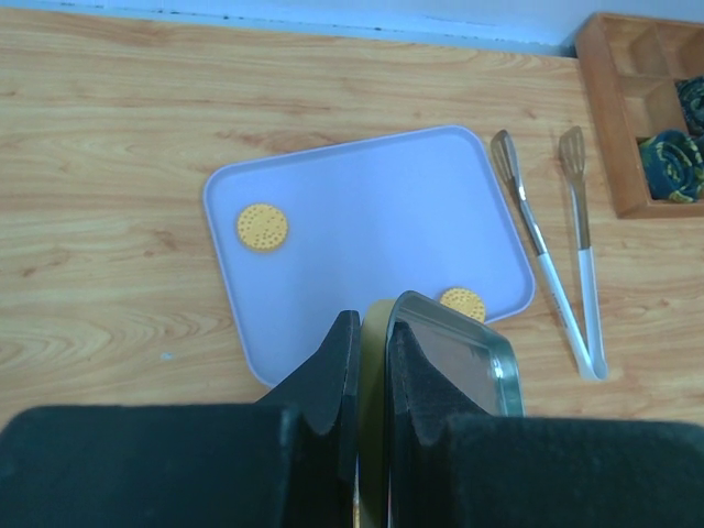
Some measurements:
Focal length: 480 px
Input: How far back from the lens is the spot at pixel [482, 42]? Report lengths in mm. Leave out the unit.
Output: 597
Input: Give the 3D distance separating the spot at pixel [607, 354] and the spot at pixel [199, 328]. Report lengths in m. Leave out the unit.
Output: 0.430
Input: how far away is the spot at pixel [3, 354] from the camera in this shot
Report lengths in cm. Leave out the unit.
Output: 39.9
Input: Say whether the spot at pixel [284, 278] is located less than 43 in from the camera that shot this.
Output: Yes.
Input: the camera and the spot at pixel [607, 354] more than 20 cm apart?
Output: Yes.
